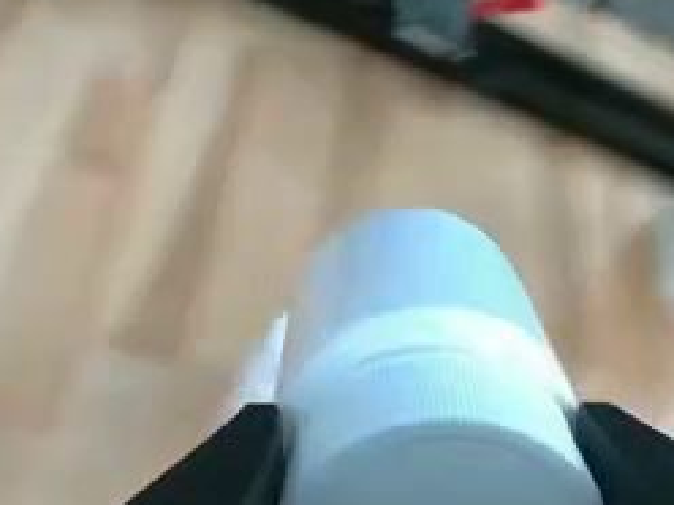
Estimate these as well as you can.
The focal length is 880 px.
point (129, 9) camera range - 51.9cm
closer one (point (23, 473), point (610, 139)) - Point (23, 473)
Euclidean distance point (23, 473) to point (468, 340) - 27.7cm
point (466, 351) z-depth - 9.8cm
point (316, 240) distance to camera - 46.7cm
point (468, 340) observed depth - 10.0cm
